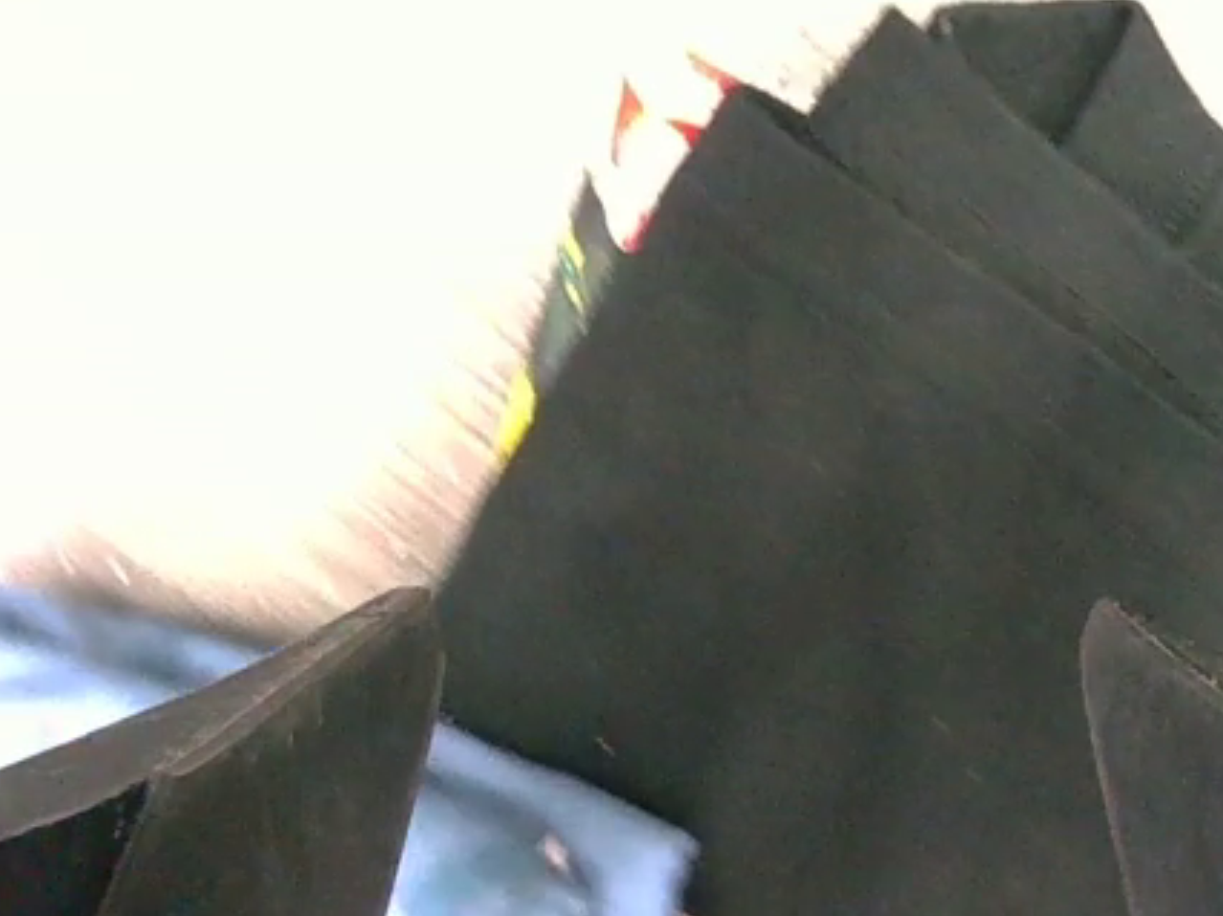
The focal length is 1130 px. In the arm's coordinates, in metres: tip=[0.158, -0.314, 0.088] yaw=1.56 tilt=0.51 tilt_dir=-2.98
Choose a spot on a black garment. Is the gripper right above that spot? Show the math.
Black garment: pixel (900, 400)
Going straight down, the gripper lands at: (787, 492)
Error right in the image ~ 0.018 m
Error up in the image ~ 0.017 m
Image right, in the arm's axes = (cos(yaw), sin(yaw)) = (cos(1.56), sin(1.56)) = (0.011, 1.000)
Image up, in the arm's axes = (-sin(yaw), cos(yaw)) = (-1.000, 0.011)
Move = error right * image right + error up * image up = 0.018 * (0.011, 1.000) + 0.017 * (-1.000, 0.011) = (-0.017, 0.018) m
Goal = tip + move = (0.158, -0.314) + (-0.017, 0.018) = (0.141, -0.296) m
Distance to move = sqrt((-0.017)**2 + 0.018**2) = 0.025 m
Lined up (within 0.02 m)? 0.025 >= 0.02, so no
